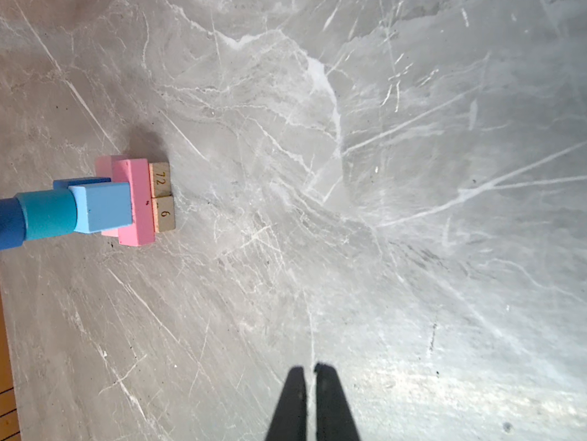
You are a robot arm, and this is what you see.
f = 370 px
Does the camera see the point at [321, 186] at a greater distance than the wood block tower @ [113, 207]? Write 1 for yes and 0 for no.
0

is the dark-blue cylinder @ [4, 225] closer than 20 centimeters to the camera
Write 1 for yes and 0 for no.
0

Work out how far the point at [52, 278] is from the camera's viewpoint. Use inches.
19.6 inches from the camera.

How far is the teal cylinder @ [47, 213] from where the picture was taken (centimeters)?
Approximately 25.2 centimeters.

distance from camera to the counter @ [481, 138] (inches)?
About 5.7 inches from the camera.

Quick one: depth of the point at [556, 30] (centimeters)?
The point at [556, 30] sits about 12.2 centimeters away.

